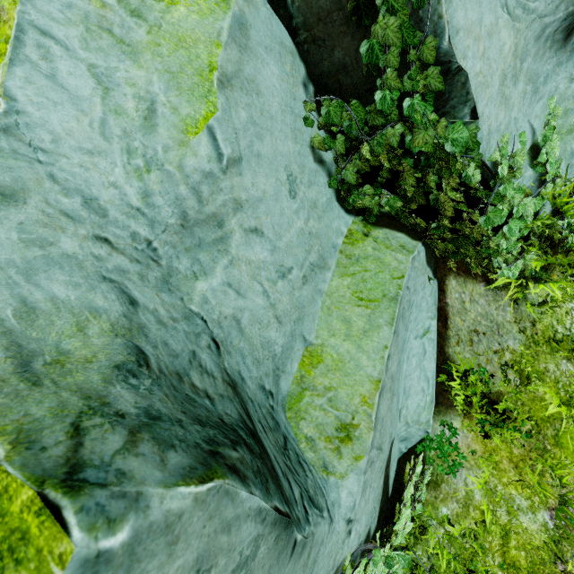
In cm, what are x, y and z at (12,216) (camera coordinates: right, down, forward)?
(-122, -31, 128)

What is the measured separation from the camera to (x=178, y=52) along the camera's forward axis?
185cm

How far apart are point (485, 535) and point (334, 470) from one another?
2.04m

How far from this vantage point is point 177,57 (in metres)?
1.85

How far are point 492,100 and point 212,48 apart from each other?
7.63 ft

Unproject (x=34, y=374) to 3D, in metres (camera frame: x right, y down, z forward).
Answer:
(-0.78, 0.27, 0.89)

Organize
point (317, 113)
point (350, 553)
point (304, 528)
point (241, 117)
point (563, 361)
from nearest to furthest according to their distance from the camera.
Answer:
point (304, 528) < point (241, 117) < point (350, 553) < point (317, 113) < point (563, 361)

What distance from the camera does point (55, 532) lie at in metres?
0.52

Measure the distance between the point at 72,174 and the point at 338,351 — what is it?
2.34 m

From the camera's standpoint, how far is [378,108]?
7.32ft

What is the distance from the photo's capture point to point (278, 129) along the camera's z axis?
2.34 metres

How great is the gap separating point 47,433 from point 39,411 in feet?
0.30

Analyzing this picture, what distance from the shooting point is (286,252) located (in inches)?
98.5

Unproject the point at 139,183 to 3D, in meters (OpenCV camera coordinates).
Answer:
(-0.93, -0.65, 1.80)

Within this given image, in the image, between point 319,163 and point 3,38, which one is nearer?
point 3,38

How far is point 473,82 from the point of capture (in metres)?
2.25

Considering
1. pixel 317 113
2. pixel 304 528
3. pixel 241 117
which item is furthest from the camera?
pixel 317 113

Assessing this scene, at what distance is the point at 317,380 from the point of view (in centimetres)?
255

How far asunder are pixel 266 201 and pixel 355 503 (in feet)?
8.03

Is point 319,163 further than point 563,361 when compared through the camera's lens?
No

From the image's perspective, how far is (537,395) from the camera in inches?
134

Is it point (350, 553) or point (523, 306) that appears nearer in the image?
point (350, 553)

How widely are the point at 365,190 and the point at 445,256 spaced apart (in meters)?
1.55
